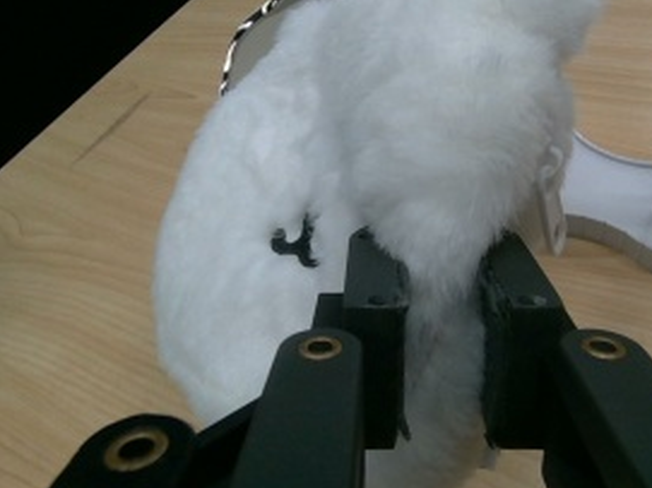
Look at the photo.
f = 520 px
What is the depth value of the fur near 410,167?
=> 3.5 inches
how far apart the surface at 229,433 and the fur near 410,167
=> 2.0 inches
I need to know if the surface at 400,61 is closer than 5.8 inches to the camera. Answer yes or no.
=> yes
Is the gap between the camera and the surface at 25,445 smaller than 20 inches? Answer yes or no.
=> yes
Which sits in front relative to the camera, the surface at 443,102 or the surface at 316,400?
=> the surface at 316,400
How far does the surface at 229,433 lie from the point of view of this shot?
=> 2.6 inches
